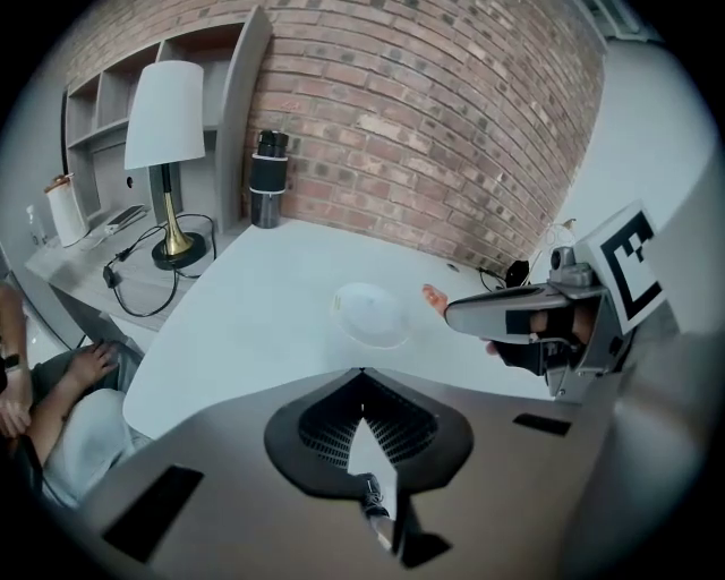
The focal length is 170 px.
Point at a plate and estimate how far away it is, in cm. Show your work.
Location: (369, 313)
Endpoints: (335, 296), (408, 333)
Size in pixels = √((408 − 335)² + (333 − 296)²) = 82 px
Real size ≈ 14.4 cm
Depth = focal length × real size / size in pixels = 170 × 14.4 / 82 = 29.9 cm
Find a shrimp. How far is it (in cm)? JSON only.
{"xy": [434, 298], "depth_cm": 16.3}
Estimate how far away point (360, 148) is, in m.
0.41
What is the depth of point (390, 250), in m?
0.56
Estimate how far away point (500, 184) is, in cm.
48.1
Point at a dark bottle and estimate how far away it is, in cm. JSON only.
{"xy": [266, 177], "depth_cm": 33.2}
